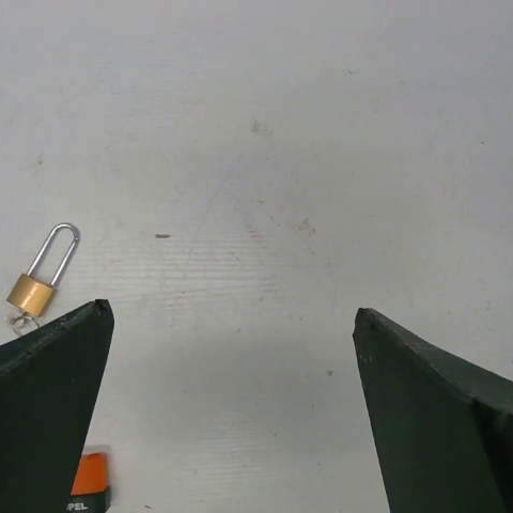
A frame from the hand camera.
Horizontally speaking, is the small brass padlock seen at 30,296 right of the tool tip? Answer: no
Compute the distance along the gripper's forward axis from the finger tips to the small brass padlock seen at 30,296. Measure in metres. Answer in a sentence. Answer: Along where the gripper points, the separation between its tips and the small brass padlock seen at 30,296 is 0.132 metres.
